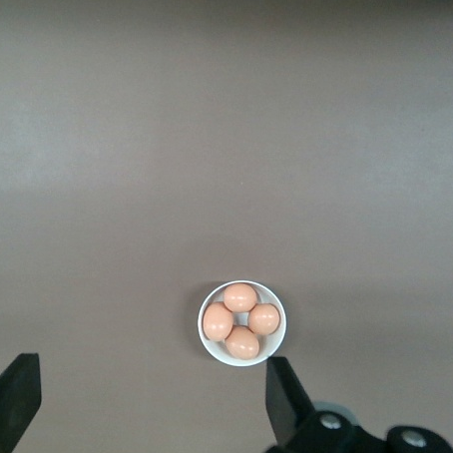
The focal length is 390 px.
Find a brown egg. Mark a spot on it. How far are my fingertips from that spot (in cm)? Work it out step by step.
Where the fingertips would meet: at (156, 364), depth ≈ 16.4 cm
Brown egg: at (264, 316), depth ≈ 51.7 cm
Ahead = object depth - fingertip depth = 51.7 - 16.4 = 35.3 cm
Right of the fingertips ≈ 12.2 cm
Down from the fingertips ≈ 6.4 cm
Straight-line distance = √(ahead² + right² + down²) = √(35.3² + 12.2² + 6.4²) = 37.9 cm
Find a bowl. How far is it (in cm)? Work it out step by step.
Pixel: (269, 342)
Edges: (211, 353), (272, 292)
Apparent size = √((272 - 211)² + (353 - 292)²) = 86 px
Actual size ≈ 11.9 cm
Depth = focal length · actual size / apparent size = 390 · 11.9 / 86 = 54.0 cm
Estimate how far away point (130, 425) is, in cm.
58.3
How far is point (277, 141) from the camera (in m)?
0.55
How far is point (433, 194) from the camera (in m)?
0.55
